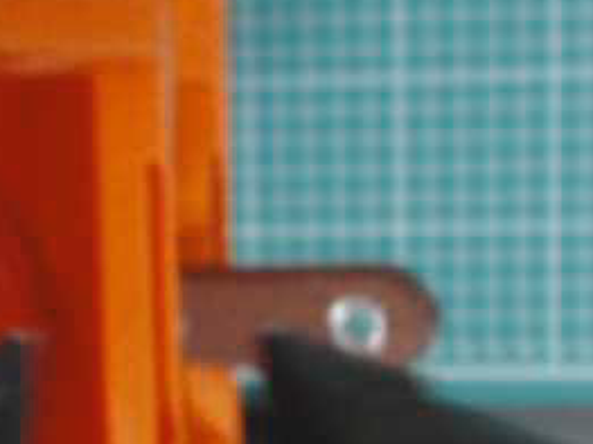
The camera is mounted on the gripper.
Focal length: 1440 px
[request] How long would a straight line from the surface at <298, 298> to the surface at <195, 28> be? Tell me briefly.
[reply] Best guess: 0.065 m.
[request] checking depth order, the surface at <298, 298> or the surface at <98, 156> nearer the camera? Tell me briefly.
[reply] The surface at <98, 156> is the nearer one.
[request] depth from camera for the surface at <199, 210>
Tell me briefly.
[reply] Looks like 0.332 m.
[request] Camera distance of the surface at <515, 316>? Tell me briefly.
[reply] 0.483 m.
[request] Check if the surface at <113, 262> is closer to camera than the surface at <195, 28>. Answer yes or no.
[reply] Yes.
[request] What's the camera depth reading for the surface at <37, 37>? Tell me briefly.
[reply] About 0.206 m from the camera.
